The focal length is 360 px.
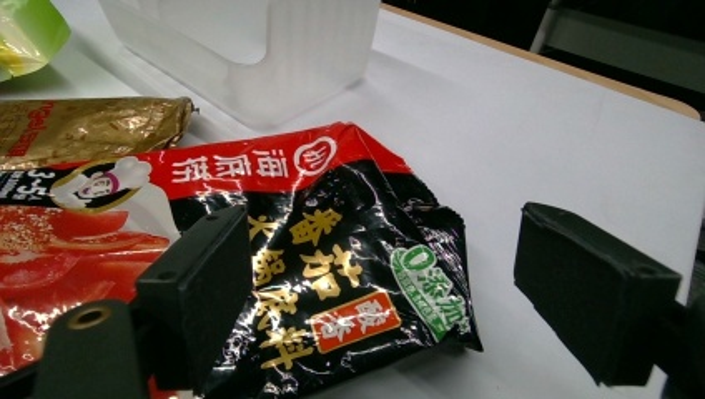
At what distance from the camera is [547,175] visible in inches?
9.91

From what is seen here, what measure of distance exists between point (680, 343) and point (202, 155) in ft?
0.608

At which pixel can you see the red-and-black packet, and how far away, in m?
(333,241), 0.157 m

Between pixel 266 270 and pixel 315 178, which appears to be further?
pixel 315 178

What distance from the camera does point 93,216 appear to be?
152 millimetres

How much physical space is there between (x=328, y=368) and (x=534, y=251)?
0.080 m

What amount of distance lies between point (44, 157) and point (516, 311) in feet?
0.835

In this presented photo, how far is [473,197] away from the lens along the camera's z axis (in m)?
0.231

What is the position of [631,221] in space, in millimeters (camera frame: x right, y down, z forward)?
(177, 13, 226)

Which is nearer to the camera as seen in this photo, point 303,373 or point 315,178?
point 303,373

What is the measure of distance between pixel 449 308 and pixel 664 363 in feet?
0.244

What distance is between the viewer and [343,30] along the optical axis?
0.839ft

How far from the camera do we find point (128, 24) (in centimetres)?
29.5

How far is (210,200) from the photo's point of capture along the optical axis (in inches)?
6.55

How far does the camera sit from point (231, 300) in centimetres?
8.2

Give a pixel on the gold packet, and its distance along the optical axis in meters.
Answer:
[92, 128], 0.207 meters

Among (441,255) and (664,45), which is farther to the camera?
(664,45)

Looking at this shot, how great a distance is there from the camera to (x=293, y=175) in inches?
7.46

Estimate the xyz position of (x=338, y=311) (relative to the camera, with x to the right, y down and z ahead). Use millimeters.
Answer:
(-5, 43, 140)

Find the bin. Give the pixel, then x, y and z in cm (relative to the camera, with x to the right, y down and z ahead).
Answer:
[250,50], at (-9.4, -14.1, 33.7)
